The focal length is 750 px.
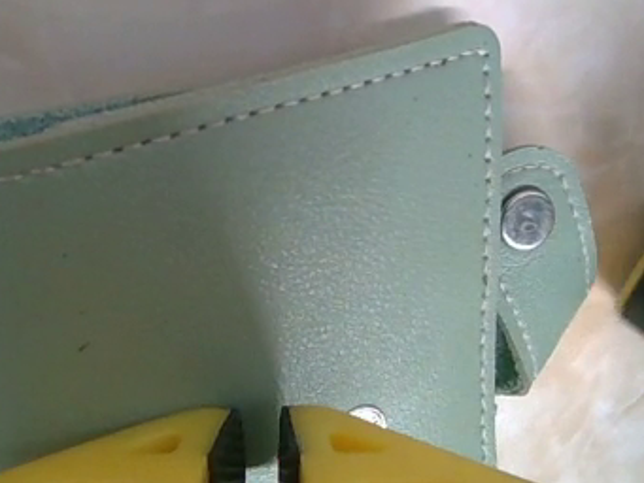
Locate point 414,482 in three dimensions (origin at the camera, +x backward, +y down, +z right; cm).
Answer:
(-7.3, 2.2, 0.9)

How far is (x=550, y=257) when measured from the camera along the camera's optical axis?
0.399 feet

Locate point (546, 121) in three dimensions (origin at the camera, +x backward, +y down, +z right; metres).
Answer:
(-0.142, -0.023, 0.042)

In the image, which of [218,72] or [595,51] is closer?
[218,72]

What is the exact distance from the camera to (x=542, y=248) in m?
0.120

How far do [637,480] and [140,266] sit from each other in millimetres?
200

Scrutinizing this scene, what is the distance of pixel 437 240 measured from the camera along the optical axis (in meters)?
0.102

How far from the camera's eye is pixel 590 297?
0.176 m

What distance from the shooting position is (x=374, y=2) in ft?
0.343

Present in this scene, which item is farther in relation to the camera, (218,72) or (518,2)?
(518,2)

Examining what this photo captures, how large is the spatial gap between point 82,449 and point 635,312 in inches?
4.65

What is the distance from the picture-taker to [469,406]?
117 mm

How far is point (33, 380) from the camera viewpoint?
0.076 m

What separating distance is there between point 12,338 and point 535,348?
8.6cm

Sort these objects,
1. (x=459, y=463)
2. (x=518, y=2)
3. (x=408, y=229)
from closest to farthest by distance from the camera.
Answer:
(x=459, y=463) → (x=408, y=229) → (x=518, y=2)

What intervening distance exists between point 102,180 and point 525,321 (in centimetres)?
7.7

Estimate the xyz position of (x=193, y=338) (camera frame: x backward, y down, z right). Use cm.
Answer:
(-8.4, 1.1, -1.5)

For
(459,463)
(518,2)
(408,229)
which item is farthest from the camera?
(518,2)

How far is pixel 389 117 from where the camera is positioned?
9.1cm

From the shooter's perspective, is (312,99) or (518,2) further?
(518,2)

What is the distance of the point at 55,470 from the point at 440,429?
6.1cm

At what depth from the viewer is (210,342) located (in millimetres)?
86
